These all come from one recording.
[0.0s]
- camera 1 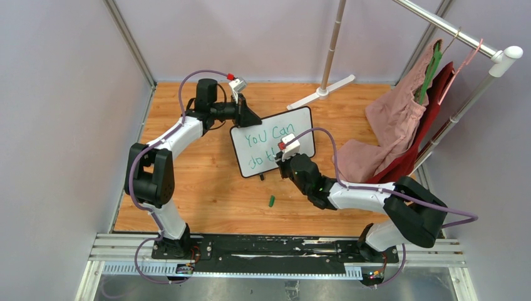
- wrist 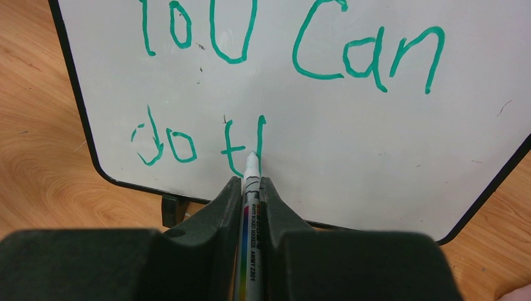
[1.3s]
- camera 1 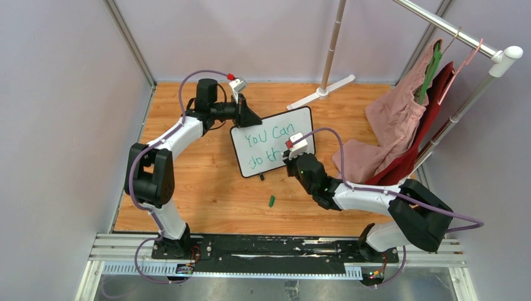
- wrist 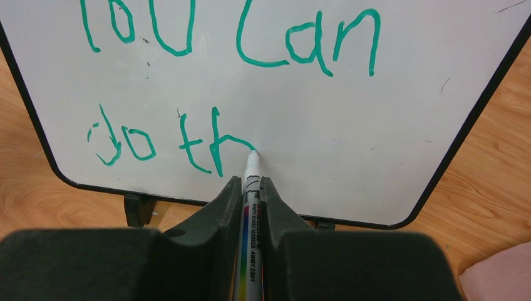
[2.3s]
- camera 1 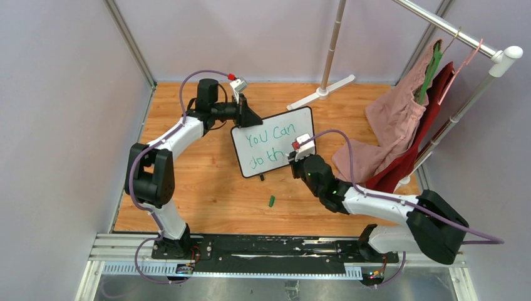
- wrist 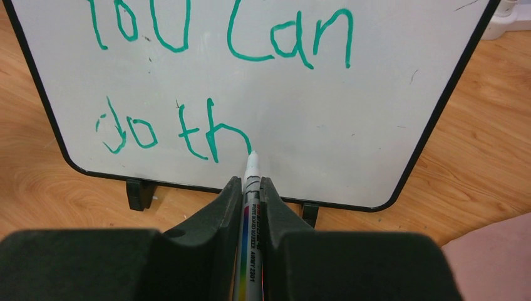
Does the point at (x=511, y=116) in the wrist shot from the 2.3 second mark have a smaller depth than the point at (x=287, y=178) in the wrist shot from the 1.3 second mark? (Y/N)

N

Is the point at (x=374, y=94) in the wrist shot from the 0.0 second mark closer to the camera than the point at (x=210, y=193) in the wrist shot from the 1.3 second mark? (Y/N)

Y

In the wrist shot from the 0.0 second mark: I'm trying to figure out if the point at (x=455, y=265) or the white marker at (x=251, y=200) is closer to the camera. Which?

The white marker at (x=251, y=200)

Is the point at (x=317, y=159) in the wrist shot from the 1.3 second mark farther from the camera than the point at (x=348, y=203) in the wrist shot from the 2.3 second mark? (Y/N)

N

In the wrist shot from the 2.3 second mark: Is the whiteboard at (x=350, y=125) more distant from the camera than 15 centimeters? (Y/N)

Y

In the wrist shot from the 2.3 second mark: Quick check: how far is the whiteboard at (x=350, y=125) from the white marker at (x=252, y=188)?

11.8 centimeters

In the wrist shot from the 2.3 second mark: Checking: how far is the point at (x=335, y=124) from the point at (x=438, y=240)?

16.2 centimeters

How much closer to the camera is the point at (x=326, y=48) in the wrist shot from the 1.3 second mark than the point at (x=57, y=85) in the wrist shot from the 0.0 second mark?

13.3 centimeters

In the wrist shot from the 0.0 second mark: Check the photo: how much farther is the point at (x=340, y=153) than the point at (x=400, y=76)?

3.5 centimeters

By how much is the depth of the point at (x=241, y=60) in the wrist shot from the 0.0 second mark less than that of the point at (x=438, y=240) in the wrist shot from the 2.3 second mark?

8.7 centimeters

